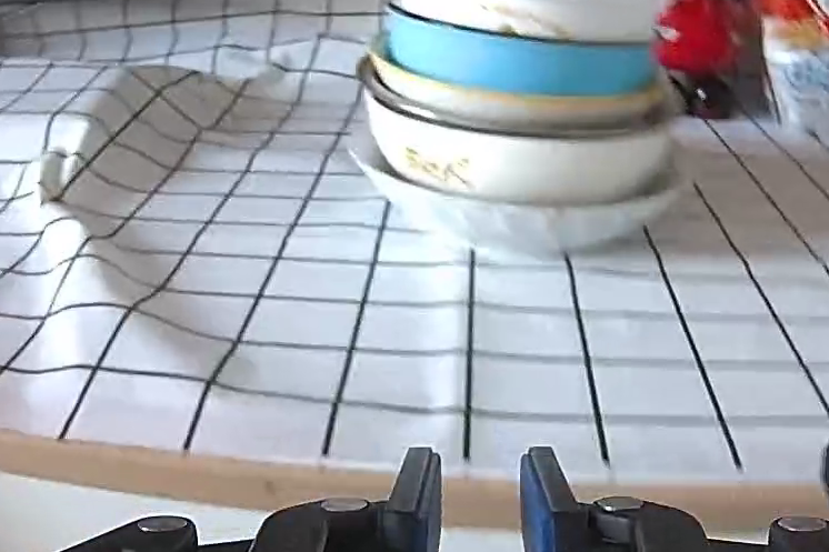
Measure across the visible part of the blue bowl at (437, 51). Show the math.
Real size: about 13.1 cm
Edge pixels: (388, 39), (653, 80)
Size in the image = sqrt((653 - 388)^2 + (80 - 39)^2) = 268 px
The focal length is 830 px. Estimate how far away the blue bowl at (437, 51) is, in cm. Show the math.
Distance = focal length * real size / size in the image = 830 * 13.1 / 268 = 40.6 cm
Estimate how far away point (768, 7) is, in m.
0.62
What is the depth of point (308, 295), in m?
0.37
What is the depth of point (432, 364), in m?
0.33
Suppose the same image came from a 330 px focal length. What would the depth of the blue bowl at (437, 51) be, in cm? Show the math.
Distance = focal length * real size / size in the image = 330 * 13.1 / 268 = 16.1 cm
